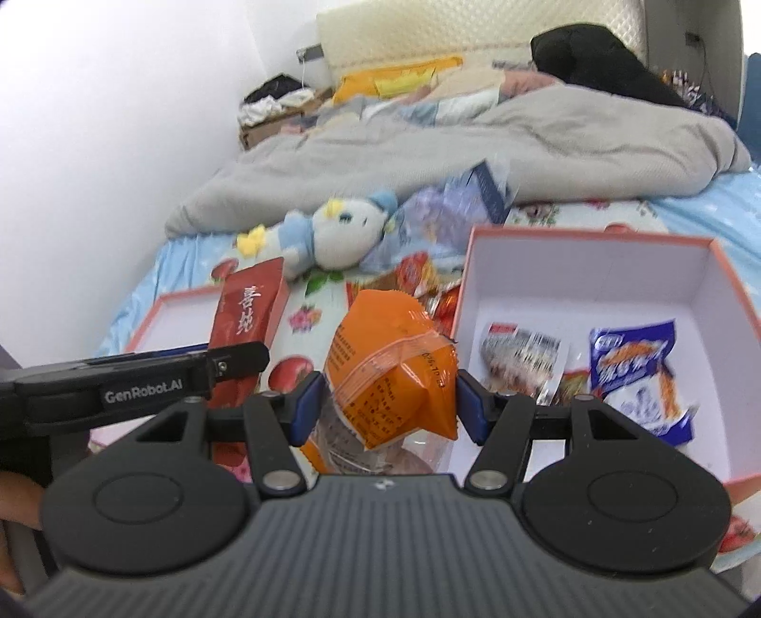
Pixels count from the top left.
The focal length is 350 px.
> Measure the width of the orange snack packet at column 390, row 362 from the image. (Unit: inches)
1.9
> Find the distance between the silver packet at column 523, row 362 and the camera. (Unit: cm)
35.7
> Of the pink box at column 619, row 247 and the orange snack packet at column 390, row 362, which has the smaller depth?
orange snack packet
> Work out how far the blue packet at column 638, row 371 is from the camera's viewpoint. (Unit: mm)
292
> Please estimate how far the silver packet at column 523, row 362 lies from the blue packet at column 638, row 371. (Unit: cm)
13.0
